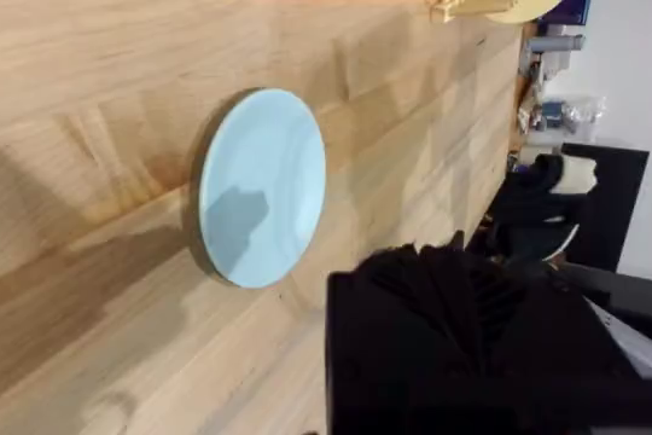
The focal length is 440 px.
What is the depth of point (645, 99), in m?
2.175
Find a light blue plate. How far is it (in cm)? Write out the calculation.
Location: (262, 189)
Edge pixels: (252, 286), (272, 89)
Span in pixels = sqrt((272 - 252)**2 + (286 - 89)**2) = 198 px
Actual span ~ 11.3 cm
Distance from the camera = focal length * actual span / span in pixels = 440 * 11.3 / 198 = 25.1 cm
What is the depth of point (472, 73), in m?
0.625
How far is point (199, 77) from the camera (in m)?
0.206
